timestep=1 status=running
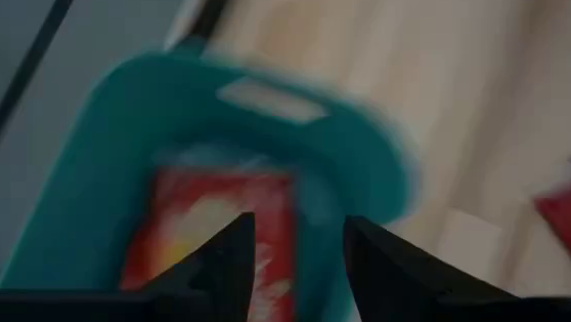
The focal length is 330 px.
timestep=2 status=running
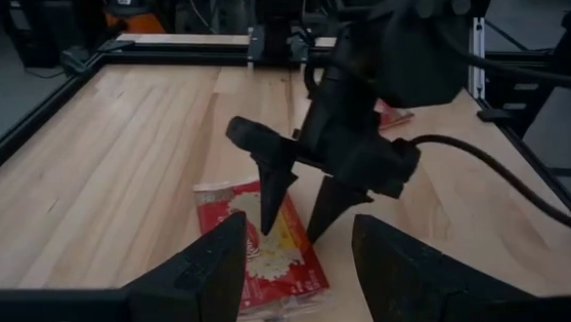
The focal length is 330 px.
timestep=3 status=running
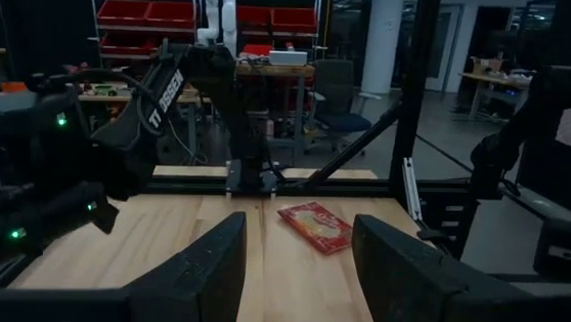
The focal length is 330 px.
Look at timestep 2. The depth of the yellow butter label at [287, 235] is 14.0 in.
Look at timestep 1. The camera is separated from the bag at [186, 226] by 8.9 in.
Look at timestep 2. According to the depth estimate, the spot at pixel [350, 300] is 11.8 in from the camera.
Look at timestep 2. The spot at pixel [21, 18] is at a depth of 92.8 in.
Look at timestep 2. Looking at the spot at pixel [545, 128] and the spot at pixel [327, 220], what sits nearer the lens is the spot at pixel [327, 220].
